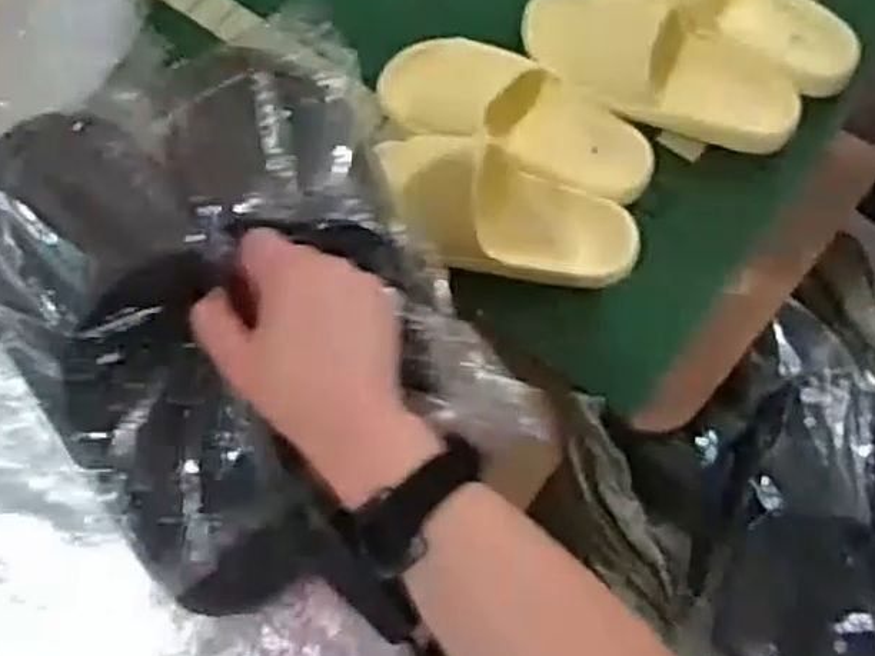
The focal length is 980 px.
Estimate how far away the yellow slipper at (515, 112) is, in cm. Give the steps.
Opposite edges: (382, 69), (654, 156)
Physical size across the view ≈ 25.4 cm
Size in pixels = √((654 − 382)² + (156 − 69)²) = 286 px
Distance = focal length × physical size / size in pixels = 980 × 25.4 / 286 = 87.0 cm
